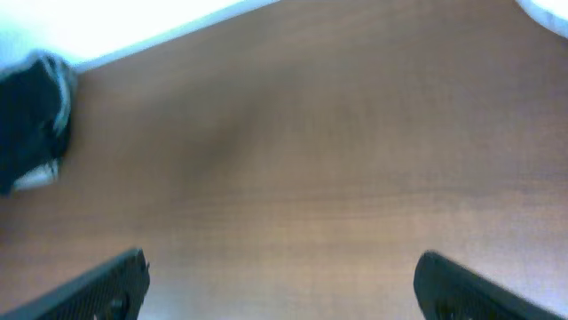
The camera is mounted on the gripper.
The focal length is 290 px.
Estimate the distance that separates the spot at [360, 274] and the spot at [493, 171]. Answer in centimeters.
20
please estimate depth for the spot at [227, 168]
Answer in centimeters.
48
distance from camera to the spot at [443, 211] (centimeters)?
35
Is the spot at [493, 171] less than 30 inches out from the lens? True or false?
true
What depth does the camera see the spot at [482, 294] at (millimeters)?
65
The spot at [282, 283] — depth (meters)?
0.40
